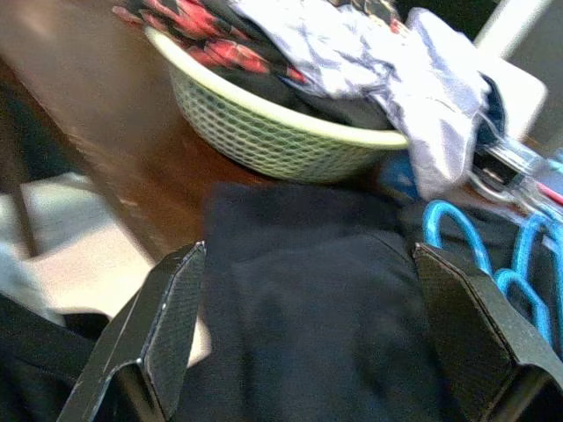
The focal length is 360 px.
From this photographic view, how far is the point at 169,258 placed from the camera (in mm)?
94

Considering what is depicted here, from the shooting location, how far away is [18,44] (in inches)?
12.86

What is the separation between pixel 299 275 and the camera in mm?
199

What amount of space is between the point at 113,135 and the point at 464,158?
27.7 cm

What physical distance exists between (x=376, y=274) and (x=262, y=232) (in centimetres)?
7.8

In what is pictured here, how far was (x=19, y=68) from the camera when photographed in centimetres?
30.8

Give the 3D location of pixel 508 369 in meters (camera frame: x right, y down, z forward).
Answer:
(0.042, 0.030, 0.066)

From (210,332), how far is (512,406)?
0.126m

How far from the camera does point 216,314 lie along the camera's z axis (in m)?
0.173

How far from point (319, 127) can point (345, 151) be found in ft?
0.150

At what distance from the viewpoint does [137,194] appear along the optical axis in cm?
25.3

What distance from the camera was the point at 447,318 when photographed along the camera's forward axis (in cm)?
8.9

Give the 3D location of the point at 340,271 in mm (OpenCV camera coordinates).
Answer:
(35, 37, 209)

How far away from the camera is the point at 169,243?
23.2 centimetres

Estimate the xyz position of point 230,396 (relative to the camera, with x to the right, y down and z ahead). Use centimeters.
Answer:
(-2.1, 7.6, 14.3)

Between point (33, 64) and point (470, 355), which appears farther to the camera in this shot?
point (33, 64)

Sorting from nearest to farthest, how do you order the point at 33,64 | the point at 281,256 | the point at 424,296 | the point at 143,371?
the point at 143,371 < the point at 424,296 < the point at 281,256 < the point at 33,64

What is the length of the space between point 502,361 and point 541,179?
0.567m

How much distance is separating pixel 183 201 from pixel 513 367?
226mm

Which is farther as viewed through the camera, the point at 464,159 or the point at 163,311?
the point at 464,159

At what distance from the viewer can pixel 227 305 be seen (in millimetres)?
177

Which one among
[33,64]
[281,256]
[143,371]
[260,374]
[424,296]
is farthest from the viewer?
[33,64]

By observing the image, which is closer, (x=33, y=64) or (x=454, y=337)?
(x=454, y=337)
